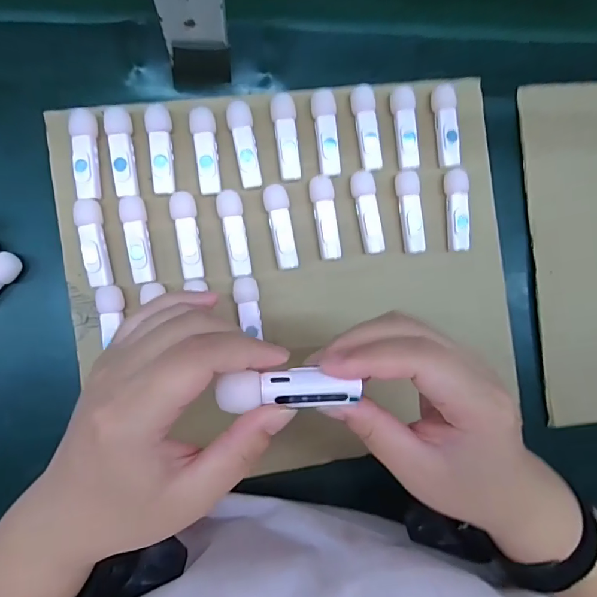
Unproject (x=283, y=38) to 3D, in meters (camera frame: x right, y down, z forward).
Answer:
(-0.011, -0.202, 0.351)

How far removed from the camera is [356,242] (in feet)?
1.200

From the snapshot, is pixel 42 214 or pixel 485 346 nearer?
pixel 42 214

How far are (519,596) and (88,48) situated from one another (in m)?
0.457

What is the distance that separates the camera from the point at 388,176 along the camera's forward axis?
36.8cm

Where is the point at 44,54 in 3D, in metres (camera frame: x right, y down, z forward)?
(-0.191, -0.184, 0.339)

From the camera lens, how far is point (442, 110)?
14.20 inches

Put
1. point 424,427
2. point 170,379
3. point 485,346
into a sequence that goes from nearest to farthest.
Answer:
point 170,379
point 424,427
point 485,346

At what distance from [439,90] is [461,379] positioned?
0.273m

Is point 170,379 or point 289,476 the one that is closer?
point 170,379

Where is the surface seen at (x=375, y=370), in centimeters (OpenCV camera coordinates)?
(3.3, 3.1, 19.0)

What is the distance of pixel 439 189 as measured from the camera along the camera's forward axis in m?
0.374

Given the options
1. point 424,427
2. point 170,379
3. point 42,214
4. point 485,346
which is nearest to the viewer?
point 170,379

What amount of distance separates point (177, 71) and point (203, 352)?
249mm

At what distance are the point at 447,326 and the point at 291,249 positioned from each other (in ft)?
0.478

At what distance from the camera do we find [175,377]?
174 mm

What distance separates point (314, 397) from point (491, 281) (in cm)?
24.6

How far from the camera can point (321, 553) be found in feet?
0.852

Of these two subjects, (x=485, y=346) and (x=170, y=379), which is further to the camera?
(x=485, y=346)

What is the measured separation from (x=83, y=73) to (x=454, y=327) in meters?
0.355

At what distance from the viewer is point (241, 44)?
0.340m

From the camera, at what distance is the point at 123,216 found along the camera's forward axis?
0.332m

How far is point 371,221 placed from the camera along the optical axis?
35.5cm
